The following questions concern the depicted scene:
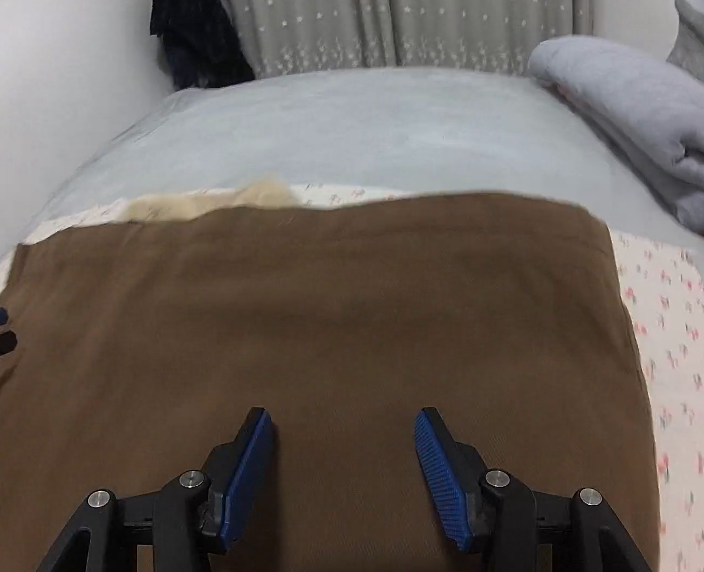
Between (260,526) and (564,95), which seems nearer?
(260,526)

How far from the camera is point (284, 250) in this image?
17.1 cm

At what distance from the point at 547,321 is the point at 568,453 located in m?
0.06

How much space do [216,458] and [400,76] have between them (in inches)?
36.68

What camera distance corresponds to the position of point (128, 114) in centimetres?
140.3

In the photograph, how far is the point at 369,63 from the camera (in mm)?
1625

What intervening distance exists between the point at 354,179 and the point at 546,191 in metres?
0.21

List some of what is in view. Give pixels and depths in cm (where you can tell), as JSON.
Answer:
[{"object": "curtains", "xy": [396, 11]}, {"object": "folded grey blanket", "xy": [638, 108]}, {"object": "grey bed cover", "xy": [342, 118], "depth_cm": 50.8}, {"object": "floral sheet", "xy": [692, 329]}]

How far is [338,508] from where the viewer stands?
9.0 centimetres

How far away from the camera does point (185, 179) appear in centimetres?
42.5

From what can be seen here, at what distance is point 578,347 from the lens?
119 millimetres

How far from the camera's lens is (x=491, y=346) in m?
0.12

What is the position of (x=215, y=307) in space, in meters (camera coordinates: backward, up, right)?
(-0.154, -0.009, -0.067)

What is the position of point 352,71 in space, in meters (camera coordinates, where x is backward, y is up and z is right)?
(-0.859, 0.656, 0.005)

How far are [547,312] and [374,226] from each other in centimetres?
9.7

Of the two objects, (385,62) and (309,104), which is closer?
(309,104)

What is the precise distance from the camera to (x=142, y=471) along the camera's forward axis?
3.98 inches

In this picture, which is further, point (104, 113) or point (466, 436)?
point (104, 113)
